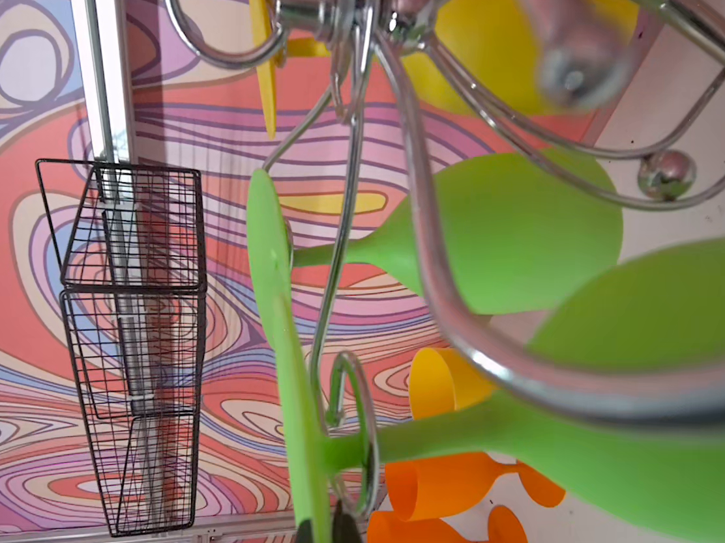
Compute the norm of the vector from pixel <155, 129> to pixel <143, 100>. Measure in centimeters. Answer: 2.6 centimeters
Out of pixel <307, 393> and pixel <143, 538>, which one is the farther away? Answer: pixel <143, 538>
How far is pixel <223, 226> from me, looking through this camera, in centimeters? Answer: 48.1 centimeters
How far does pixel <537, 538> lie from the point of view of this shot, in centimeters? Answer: 49.4 centimeters
